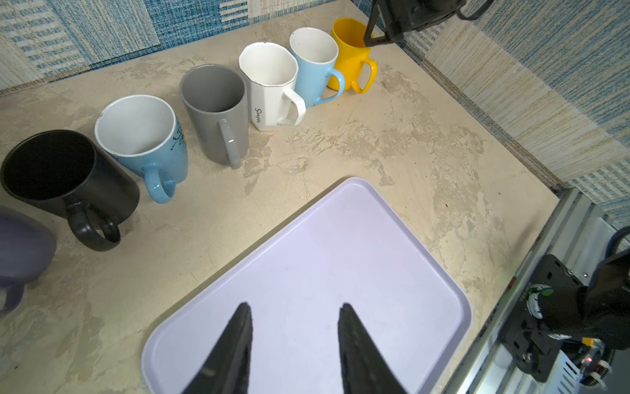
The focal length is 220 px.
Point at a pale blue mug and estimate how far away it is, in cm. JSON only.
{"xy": [138, 134], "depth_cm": 29.6}
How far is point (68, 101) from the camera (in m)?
0.363
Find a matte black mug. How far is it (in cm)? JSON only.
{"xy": [57, 173], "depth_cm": 26.7}
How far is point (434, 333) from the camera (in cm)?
31.5
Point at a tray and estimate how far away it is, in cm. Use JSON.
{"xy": [346, 253], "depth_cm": 33.9}
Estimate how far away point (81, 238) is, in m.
0.227
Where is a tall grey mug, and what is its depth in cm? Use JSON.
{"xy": [213, 93], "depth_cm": 31.8}
